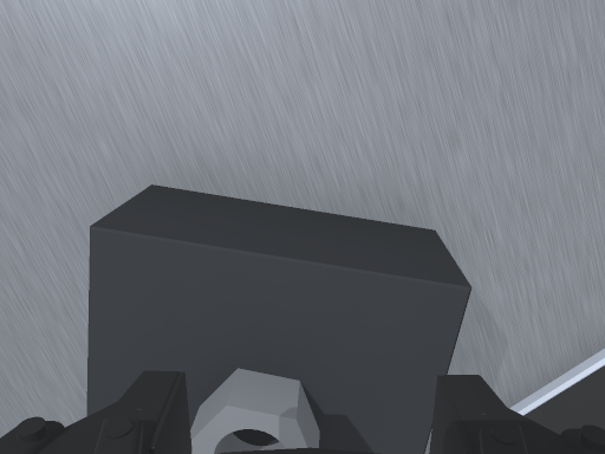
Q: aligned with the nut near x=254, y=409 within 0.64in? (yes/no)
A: no
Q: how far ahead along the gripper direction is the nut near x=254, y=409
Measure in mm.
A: around 40mm
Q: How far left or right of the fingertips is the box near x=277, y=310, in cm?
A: 1cm left
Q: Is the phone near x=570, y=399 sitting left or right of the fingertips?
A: right
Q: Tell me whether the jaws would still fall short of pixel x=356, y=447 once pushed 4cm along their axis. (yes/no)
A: yes
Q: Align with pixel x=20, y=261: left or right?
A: left
